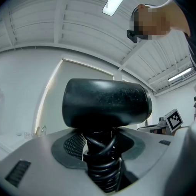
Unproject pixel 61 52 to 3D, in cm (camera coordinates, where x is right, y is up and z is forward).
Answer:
(-96.1, 118.8, 113.9)

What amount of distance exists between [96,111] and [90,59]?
1766mm

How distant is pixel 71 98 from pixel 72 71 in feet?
4.921

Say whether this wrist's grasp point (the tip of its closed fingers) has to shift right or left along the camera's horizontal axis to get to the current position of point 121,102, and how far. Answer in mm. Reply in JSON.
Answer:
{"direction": "right", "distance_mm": 22}

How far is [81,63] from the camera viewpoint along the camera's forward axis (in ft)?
4.720

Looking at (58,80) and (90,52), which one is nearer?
(58,80)

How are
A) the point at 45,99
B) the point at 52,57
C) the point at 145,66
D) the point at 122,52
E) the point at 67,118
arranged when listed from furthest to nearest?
1. the point at 145,66
2. the point at 122,52
3. the point at 52,57
4. the point at 45,99
5. the point at 67,118

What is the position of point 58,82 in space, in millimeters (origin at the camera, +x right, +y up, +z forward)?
(-849, 337, 1069)

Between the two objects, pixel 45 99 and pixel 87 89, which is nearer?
pixel 87 89

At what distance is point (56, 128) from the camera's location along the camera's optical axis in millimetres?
819

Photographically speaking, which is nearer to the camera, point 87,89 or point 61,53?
point 87,89

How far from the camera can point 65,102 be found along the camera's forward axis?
0.228 feet

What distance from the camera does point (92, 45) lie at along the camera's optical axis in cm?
125.3

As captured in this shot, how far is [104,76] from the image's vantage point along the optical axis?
1698 mm

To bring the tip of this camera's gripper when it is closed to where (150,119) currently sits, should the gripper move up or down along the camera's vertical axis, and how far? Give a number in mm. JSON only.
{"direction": "down", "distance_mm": 953}

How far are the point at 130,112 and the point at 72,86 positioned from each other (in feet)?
0.293

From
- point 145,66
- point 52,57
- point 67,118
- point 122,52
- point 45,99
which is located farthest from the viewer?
point 145,66

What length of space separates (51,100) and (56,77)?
513 millimetres

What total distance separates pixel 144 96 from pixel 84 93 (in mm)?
95

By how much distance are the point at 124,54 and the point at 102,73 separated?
922 mm

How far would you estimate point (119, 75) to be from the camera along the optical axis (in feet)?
5.816

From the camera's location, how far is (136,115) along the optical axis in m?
0.077

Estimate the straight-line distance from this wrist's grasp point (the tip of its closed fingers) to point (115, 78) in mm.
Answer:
1884

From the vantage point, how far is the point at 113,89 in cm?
7.9

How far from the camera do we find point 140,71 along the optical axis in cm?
195.2

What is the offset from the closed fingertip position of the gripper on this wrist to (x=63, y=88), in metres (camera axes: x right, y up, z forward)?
(-0.716, 0.247, 0.979)

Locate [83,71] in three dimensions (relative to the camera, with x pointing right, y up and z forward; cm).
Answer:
(-38.8, 68.9, 141.9)
